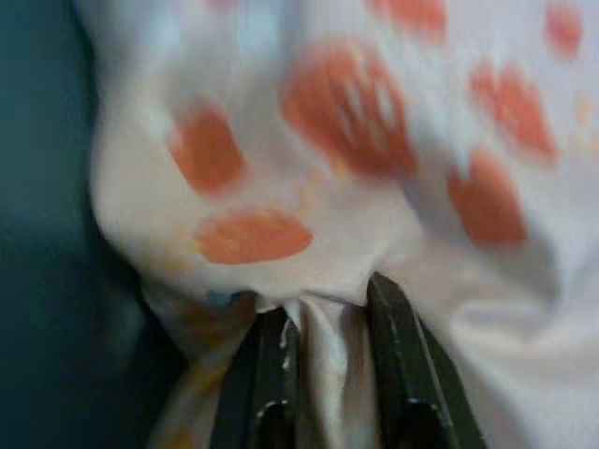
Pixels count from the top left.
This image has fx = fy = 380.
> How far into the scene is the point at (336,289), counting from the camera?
It's about 3.5 in away.
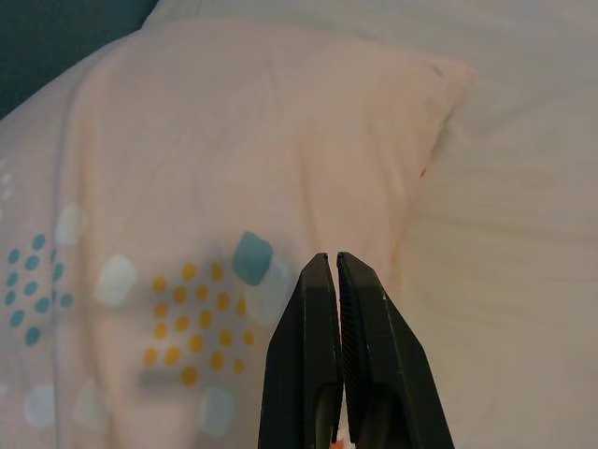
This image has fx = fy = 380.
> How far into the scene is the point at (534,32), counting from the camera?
It's about 16.7 in away.
